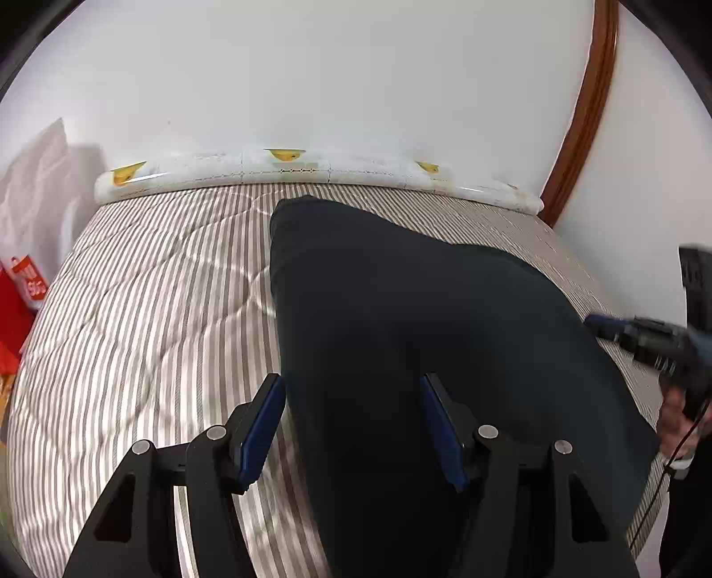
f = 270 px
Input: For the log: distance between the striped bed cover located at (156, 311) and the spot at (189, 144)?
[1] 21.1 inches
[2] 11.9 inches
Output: 2
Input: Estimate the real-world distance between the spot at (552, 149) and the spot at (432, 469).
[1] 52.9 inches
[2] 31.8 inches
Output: 2
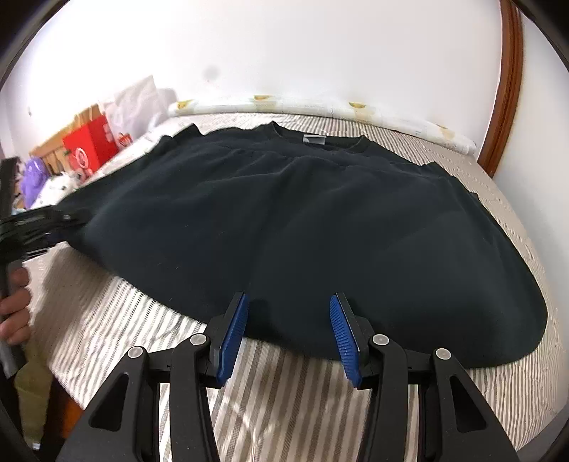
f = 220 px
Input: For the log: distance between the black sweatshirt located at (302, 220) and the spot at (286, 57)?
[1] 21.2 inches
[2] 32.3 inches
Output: 1
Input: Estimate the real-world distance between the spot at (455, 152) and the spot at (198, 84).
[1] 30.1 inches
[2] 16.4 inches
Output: 1
